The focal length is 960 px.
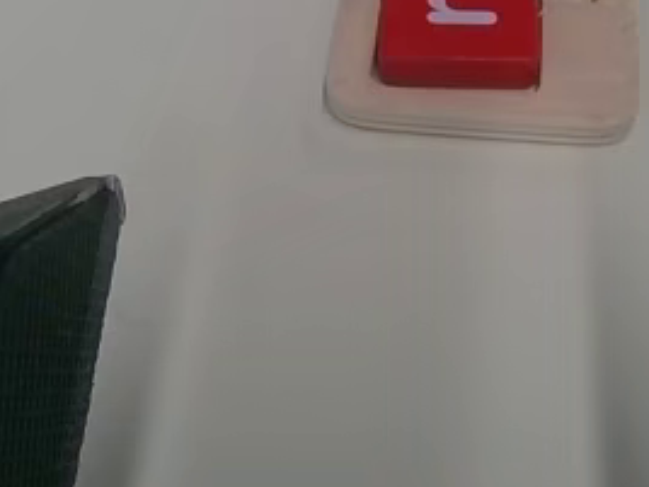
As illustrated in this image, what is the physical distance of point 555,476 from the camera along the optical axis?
0.15 m

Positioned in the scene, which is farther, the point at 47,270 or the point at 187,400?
the point at 187,400

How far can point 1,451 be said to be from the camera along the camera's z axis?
0.250 feet

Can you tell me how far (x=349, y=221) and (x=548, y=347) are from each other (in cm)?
4.1

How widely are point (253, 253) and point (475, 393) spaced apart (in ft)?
0.15

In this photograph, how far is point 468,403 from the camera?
15.4 centimetres

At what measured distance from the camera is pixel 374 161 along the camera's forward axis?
7.06 inches

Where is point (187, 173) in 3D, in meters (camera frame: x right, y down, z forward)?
(-0.026, -0.014, 0.182)

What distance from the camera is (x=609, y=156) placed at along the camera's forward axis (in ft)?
0.57

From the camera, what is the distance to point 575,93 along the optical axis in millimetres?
175

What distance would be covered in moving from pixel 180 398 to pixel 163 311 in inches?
0.64

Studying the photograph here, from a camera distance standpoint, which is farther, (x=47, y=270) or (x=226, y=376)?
(x=226, y=376)

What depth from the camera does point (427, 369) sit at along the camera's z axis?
0.16m

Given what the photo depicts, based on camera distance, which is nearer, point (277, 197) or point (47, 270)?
point (47, 270)

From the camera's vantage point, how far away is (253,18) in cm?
20.2

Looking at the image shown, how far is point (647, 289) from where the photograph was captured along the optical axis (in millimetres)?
160

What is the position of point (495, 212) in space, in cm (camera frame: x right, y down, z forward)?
(3.1, -0.6, 17.1)

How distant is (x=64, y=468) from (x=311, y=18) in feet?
0.43

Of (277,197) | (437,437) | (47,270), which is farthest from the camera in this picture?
(277,197)

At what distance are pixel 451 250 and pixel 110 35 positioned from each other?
8.9cm

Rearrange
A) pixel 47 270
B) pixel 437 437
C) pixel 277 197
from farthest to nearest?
1. pixel 277 197
2. pixel 437 437
3. pixel 47 270

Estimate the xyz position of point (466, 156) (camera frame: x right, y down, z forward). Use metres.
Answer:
(0.026, -0.017, 0.178)

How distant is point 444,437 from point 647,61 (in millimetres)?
86
